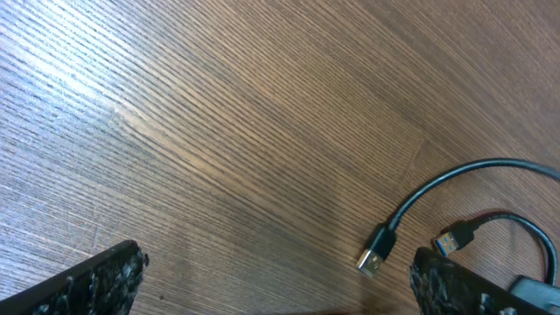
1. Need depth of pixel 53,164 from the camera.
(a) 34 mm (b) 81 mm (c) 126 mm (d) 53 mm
c
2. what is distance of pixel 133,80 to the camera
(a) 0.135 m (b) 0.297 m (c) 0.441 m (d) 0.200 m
a
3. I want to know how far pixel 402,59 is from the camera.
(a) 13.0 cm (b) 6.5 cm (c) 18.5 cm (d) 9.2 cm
c
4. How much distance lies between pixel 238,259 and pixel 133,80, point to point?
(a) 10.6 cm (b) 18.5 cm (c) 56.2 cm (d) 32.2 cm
a
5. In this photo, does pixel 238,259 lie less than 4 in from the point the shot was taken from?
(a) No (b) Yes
a
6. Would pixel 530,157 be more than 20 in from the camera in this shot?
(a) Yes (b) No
b
